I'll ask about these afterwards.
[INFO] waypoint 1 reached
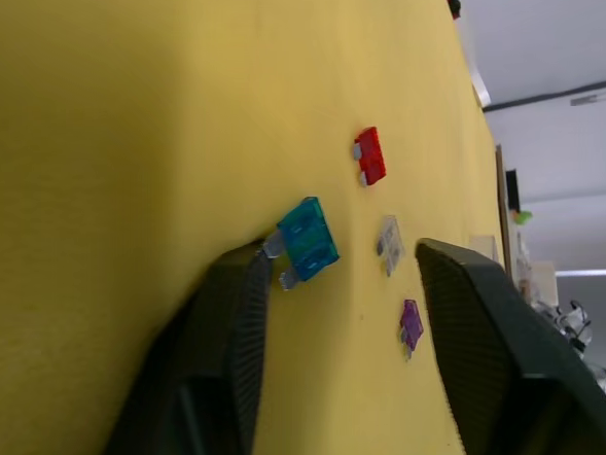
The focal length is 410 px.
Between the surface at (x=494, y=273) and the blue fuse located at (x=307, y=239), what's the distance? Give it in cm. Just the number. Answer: 4.3
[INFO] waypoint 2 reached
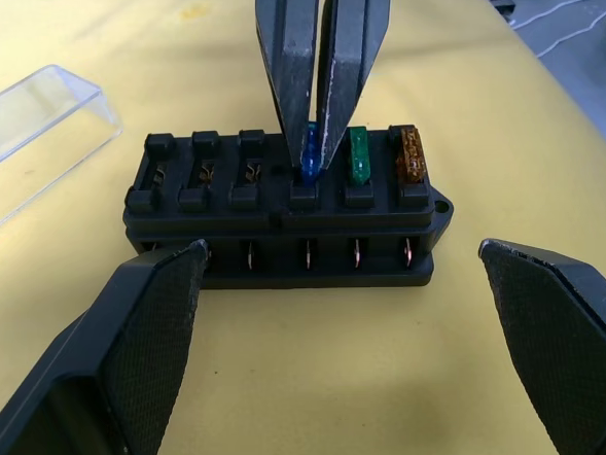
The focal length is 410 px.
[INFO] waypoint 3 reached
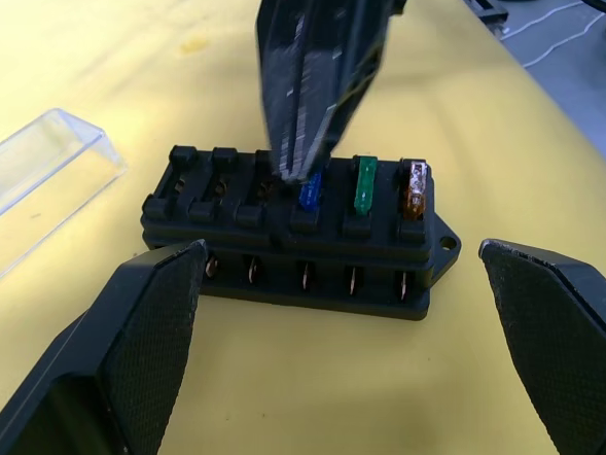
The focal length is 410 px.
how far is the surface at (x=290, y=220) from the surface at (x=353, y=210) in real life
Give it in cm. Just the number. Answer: 1.9
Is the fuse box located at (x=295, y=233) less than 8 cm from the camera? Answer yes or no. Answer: no
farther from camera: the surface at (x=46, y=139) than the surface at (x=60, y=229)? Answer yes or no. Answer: yes
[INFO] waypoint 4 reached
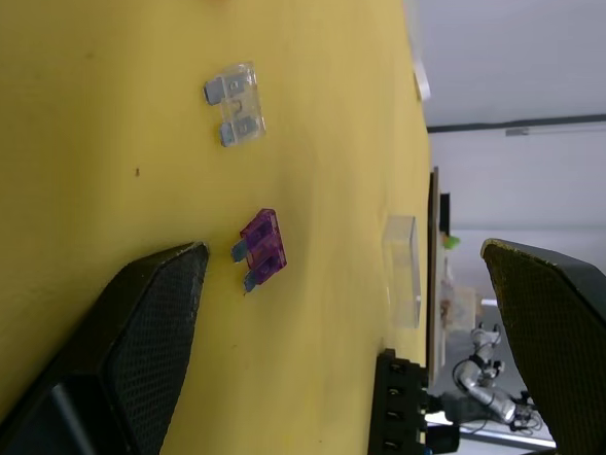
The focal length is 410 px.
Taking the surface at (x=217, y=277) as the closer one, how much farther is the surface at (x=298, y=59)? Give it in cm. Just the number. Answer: 5.2
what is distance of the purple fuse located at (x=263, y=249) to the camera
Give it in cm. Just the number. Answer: 11.4
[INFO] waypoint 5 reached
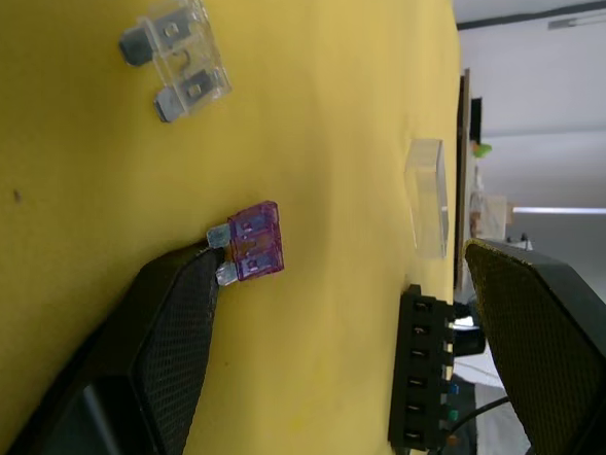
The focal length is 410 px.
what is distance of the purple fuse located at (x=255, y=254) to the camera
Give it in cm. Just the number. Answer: 9.3
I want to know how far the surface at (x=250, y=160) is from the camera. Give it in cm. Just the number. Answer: 10.0
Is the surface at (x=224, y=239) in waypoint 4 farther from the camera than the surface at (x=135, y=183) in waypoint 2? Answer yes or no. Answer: no
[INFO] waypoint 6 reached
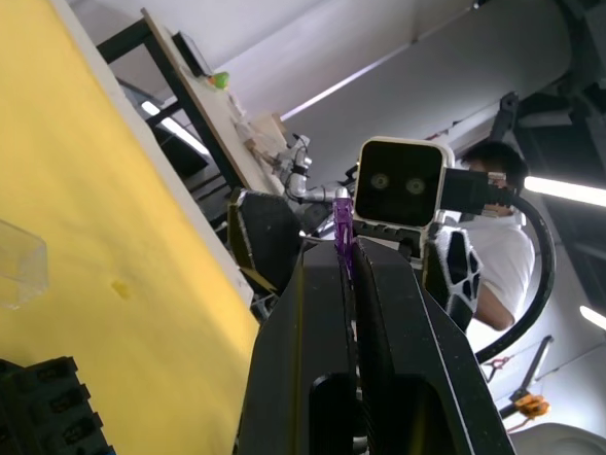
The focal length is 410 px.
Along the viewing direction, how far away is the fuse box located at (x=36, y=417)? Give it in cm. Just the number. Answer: 16.3
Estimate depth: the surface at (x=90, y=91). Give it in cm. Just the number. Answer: 50.7
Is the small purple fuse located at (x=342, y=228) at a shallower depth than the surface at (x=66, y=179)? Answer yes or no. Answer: yes
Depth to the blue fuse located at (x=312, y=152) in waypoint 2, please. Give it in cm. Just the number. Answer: 11.4
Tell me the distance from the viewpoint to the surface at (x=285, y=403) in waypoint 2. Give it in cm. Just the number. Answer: 10.5
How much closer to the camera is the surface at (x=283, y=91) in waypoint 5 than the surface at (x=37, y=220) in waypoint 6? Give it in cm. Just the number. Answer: 15.6
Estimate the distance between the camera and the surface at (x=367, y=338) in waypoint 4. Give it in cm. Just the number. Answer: 24.5
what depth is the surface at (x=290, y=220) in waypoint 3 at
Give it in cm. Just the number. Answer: 11.4
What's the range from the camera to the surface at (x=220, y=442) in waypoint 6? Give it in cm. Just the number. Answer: 31.4
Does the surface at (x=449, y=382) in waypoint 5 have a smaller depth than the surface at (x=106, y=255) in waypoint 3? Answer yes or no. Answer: no
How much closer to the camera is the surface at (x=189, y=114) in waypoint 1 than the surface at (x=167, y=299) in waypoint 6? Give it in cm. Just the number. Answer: 29.8
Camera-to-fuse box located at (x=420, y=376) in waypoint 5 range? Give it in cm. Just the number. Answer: 24.2
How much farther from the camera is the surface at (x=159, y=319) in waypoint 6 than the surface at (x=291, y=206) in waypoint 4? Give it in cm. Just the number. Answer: 20.1
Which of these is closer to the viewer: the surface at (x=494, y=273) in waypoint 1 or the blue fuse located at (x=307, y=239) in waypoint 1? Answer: surface at (x=494, y=273) in waypoint 1
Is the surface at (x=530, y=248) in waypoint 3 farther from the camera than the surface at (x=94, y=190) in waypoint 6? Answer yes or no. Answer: no
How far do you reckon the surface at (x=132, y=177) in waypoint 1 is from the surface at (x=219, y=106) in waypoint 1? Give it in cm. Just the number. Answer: 2.9
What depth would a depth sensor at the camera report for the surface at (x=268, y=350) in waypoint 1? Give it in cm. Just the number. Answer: 8.8
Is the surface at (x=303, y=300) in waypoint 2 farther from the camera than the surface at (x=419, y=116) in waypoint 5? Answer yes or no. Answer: no
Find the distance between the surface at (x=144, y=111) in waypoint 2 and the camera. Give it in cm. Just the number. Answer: 18.4
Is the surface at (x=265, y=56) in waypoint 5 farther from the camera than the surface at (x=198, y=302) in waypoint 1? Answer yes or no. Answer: yes
